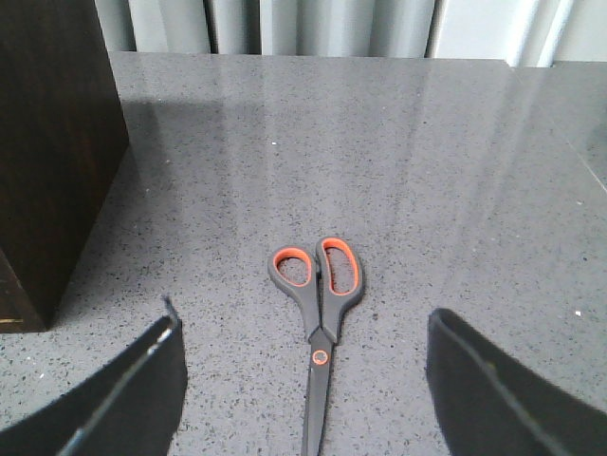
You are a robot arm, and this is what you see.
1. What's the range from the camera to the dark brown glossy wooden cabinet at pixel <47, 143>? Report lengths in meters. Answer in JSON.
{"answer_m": 0.331}
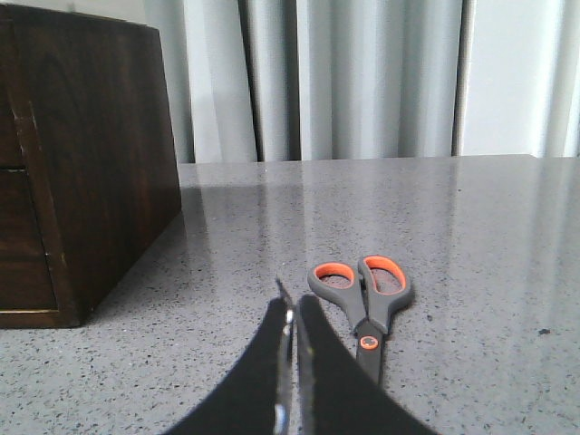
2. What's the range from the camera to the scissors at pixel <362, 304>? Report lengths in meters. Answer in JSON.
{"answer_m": 0.302}
